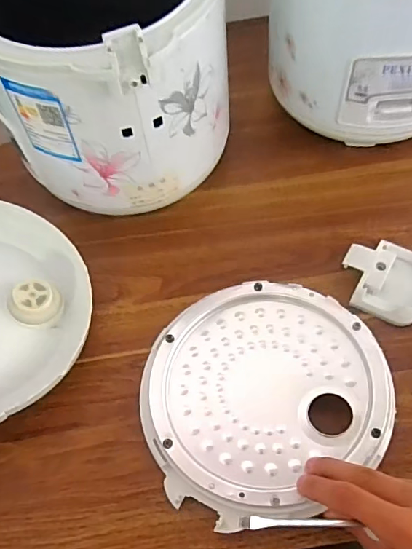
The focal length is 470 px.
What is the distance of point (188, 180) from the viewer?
1.488ft

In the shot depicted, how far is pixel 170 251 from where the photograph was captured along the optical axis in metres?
0.462

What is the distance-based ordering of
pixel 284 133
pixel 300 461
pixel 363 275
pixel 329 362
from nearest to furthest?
pixel 300 461, pixel 329 362, pixel 363 275, pixel 284 133

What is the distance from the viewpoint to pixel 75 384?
39.2cm

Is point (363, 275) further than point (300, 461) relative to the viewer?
Yes

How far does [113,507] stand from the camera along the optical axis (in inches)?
13.53

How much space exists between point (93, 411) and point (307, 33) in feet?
1.231

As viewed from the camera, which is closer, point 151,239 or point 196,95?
point 196,95

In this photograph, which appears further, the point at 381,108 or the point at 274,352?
the point at 381,108

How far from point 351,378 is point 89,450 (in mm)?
221

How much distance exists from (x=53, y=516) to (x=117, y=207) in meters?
0.270

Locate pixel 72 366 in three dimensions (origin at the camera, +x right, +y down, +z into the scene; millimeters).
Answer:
(-114, 80, 394)

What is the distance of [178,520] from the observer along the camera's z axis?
13.08 inches

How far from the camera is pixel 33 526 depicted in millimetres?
338

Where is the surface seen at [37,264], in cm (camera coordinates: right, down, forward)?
(-15.5, -0.7, 44.1)

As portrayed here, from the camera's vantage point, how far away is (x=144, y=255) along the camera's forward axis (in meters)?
0.461

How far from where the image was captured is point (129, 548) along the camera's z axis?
32.6 centimetres

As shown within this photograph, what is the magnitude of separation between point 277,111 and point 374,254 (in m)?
0.201

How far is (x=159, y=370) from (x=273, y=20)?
342 mm

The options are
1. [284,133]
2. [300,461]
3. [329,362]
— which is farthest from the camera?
[284,133]

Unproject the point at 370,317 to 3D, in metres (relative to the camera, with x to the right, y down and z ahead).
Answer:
(0.144, 0.039, 0.407)

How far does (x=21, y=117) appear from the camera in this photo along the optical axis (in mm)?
383

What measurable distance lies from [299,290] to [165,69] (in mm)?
195
